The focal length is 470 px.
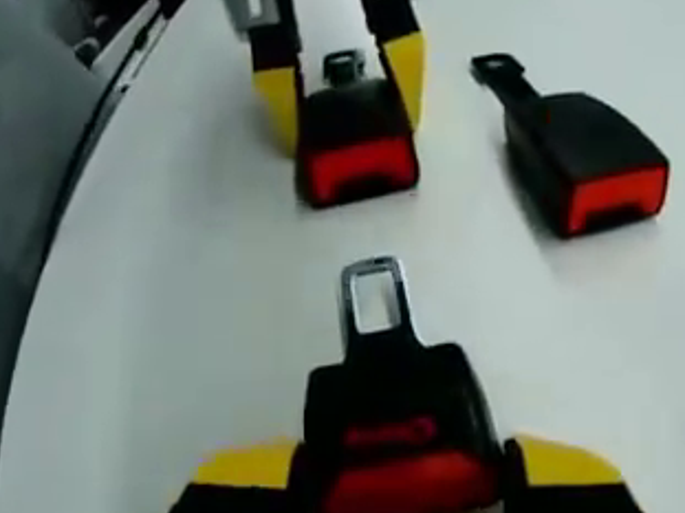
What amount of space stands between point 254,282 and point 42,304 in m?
0.127

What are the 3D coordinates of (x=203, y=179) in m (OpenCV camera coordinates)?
(-0.076, -0.041, 0.243)

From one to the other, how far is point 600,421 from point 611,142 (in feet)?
0.340

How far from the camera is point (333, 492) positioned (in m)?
0.106

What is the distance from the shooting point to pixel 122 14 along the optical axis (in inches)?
40.65

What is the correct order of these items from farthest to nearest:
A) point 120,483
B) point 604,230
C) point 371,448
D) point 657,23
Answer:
1. point 657,23
2. point 604,230
3. point 120,483
4. point 371,448

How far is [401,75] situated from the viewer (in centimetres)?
21.3

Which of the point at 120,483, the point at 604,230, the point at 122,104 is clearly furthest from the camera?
the point at 122,104

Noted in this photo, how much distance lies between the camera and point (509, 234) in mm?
172

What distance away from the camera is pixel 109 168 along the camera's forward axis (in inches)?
11.15

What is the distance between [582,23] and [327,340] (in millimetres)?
307

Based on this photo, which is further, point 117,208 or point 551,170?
point 117,208

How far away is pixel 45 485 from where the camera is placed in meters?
0.141

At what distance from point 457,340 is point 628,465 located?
0.070 metres

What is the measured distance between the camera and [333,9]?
15.34 inches

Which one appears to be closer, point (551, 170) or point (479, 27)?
point (551, 170)

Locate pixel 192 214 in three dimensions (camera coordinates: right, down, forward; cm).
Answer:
(-7.6, -2.0, 22.5)

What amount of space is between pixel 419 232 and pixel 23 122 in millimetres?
294

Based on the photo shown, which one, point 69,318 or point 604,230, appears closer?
point 604,230

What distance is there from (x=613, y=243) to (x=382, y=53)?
14.1 centimetres

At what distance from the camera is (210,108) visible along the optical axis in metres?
0.301

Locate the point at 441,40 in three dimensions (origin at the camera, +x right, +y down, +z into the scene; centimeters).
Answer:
(6.8, -15.4, 29.9)

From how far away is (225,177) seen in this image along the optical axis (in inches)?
9.45
